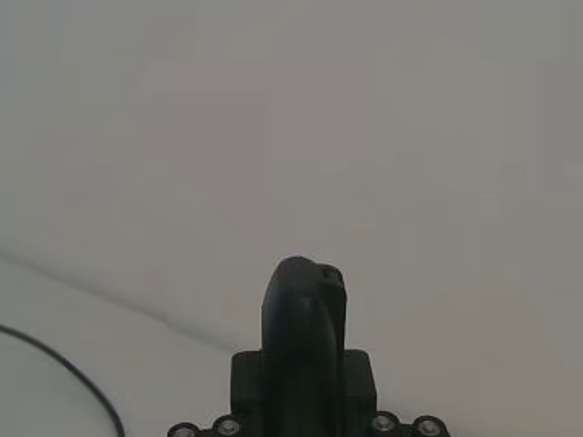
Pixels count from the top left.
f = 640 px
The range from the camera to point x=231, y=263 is 0.535 metres.
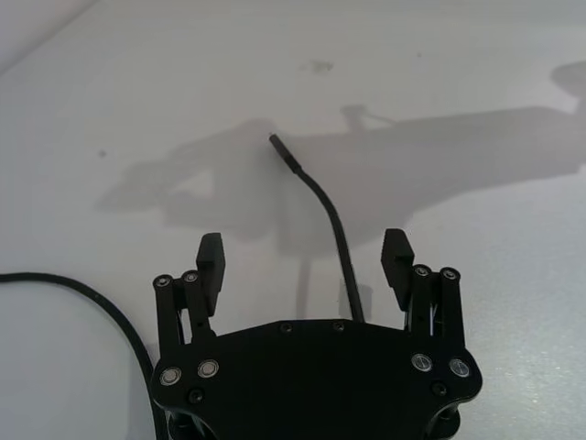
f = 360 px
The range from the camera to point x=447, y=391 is 0.100 metres.
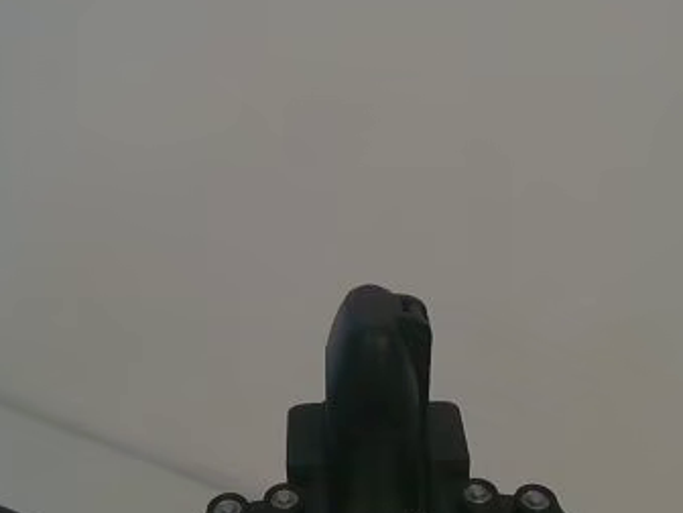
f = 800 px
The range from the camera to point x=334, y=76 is 0.481 metres.
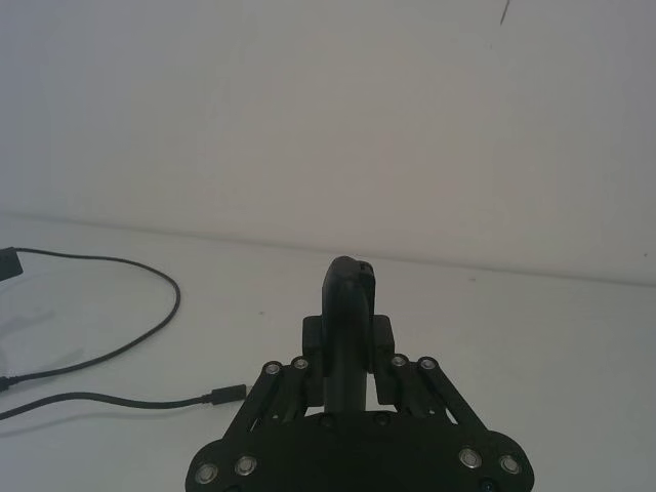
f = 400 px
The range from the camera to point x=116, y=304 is 0.476 metres.
